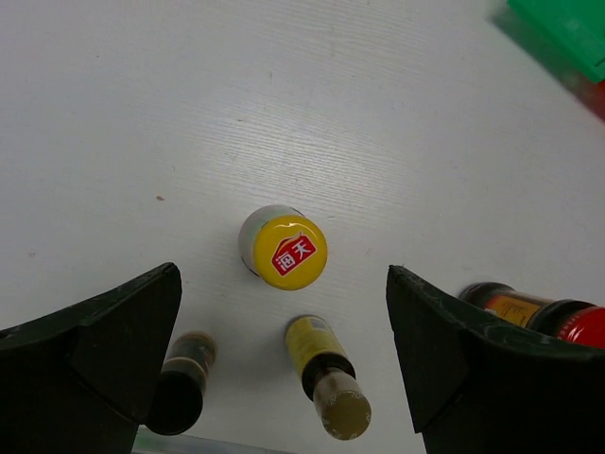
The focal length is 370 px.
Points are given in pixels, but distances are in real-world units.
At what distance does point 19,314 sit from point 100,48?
9.62 inches

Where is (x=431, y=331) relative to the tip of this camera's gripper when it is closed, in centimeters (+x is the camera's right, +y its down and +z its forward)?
(4.1, 1.0, -5.2)

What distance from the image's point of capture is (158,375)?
12.8 centimetres

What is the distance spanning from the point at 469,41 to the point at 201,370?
1.276 feet

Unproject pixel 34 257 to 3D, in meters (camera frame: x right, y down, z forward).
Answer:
(-0.228, 0.024, 0.321)

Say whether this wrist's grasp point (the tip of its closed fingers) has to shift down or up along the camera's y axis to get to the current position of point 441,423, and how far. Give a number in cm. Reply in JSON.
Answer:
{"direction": "down", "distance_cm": 3.1}

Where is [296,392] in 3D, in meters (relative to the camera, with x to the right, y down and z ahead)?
(0.001, 0.153, 0.348)

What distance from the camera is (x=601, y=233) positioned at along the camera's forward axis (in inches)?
15.10

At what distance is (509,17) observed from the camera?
37.0cm

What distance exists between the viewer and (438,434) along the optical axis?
9.3cm

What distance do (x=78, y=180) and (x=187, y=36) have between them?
0.531 ft

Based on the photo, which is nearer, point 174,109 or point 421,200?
point 174,109

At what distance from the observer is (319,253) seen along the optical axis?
160 millimetres

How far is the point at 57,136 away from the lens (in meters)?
0.323

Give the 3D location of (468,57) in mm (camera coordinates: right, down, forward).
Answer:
(172, -172, 366)

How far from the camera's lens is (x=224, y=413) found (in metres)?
0.340

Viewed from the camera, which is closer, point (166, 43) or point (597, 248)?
point (166, 43)

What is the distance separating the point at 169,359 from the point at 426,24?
0.380m

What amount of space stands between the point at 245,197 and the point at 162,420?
190mm

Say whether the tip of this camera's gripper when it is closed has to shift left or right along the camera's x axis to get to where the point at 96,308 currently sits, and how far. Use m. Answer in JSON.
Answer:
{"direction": "left", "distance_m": 0.046}

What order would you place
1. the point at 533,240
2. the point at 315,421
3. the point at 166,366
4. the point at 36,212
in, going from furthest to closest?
the point at 533,240 > the point at 315,421 > the point at 36,212 > the point at 166,366

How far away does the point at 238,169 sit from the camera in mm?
341

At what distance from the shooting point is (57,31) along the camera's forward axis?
1.058 ft

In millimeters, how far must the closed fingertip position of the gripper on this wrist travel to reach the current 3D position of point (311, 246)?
18

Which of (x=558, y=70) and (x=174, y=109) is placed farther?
(x=558, y=70)

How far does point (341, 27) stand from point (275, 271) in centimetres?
29.1

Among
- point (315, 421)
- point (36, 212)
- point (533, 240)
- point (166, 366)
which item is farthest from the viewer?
point (533, 240)
